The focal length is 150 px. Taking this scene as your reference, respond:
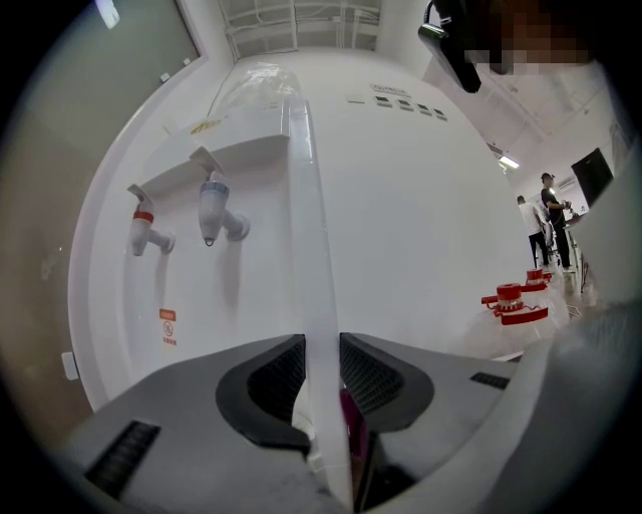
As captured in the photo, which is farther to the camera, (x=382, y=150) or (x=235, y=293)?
(x=382, y=150)

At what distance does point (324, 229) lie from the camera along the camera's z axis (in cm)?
11.9

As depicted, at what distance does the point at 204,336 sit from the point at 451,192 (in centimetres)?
40.6

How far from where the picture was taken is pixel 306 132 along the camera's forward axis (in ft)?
0.440

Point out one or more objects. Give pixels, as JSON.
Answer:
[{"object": "cloth", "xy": [348, 421]}]

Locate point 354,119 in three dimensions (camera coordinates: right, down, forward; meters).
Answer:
(0.068, -0.281, 0.243)

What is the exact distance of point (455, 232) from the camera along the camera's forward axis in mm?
179

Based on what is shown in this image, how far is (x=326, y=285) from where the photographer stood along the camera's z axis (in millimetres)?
112

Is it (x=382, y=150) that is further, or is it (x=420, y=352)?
(x=382, y=150)

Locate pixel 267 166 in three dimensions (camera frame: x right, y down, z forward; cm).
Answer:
(-6.7, -11.2, 16.4)

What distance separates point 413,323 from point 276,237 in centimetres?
18.1

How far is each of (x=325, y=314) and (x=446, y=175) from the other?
31.2 centimetres

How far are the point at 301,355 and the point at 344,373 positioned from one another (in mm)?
37

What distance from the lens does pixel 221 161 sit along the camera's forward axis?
0.146m

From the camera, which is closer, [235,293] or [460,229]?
[235,293]

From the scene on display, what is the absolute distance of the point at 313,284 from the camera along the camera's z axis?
112 mm

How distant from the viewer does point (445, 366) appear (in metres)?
0.043

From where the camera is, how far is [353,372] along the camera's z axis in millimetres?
85
